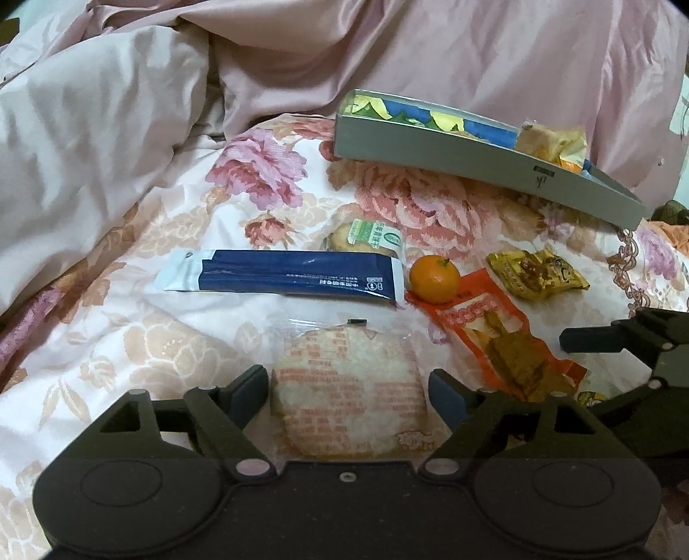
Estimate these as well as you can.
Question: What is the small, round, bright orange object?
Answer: A small orange citrus fruit

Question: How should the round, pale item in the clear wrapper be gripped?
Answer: Gently, without crushing it

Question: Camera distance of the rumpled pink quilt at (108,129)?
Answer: 17.2 cm

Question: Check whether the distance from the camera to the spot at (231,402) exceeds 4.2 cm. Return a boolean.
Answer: True

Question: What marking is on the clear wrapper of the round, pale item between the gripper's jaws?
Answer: It has repeated rows of reddish-orange print.

